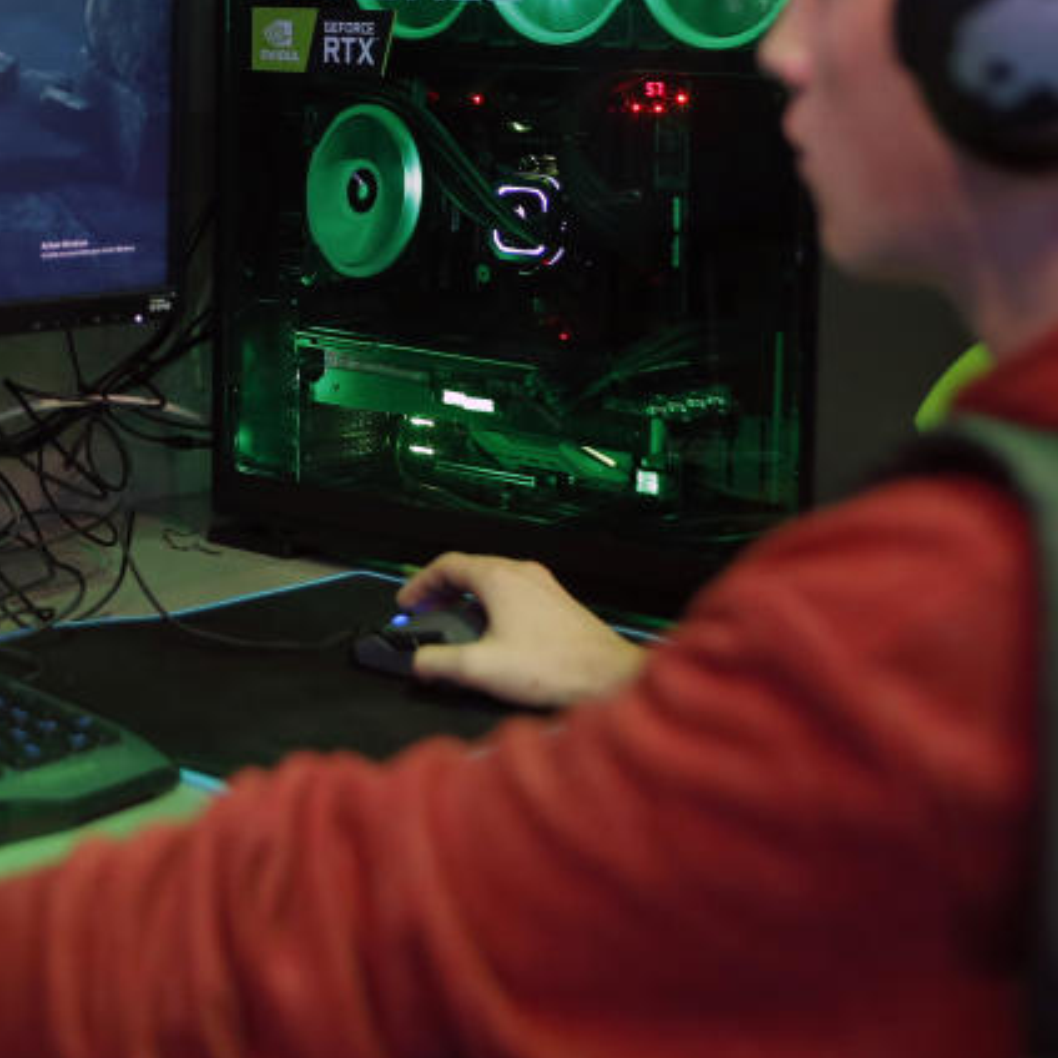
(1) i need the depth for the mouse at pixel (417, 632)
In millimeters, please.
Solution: Depth: 1770 mm.
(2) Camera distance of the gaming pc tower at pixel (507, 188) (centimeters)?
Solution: It's 196.4 cm away.
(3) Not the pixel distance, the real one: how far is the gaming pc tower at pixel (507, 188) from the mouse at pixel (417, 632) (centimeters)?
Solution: Somewhere around 31.7 cm.
